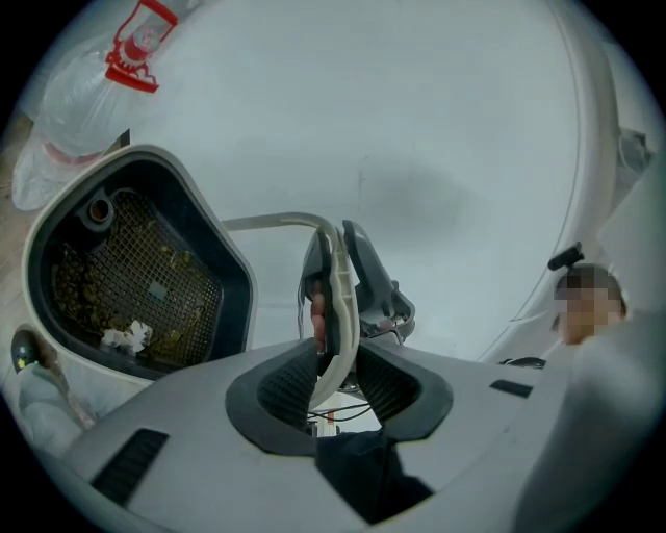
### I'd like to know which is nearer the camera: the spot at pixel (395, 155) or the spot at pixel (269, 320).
the spot at pixel (395, 155)

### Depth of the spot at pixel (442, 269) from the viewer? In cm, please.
roughly 43.3 cm

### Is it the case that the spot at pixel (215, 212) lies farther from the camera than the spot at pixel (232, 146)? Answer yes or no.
yes

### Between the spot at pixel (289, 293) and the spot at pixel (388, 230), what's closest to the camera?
the spot at pixel (388, 230)

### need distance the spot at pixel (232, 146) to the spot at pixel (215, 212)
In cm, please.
roughly 18.8 cm

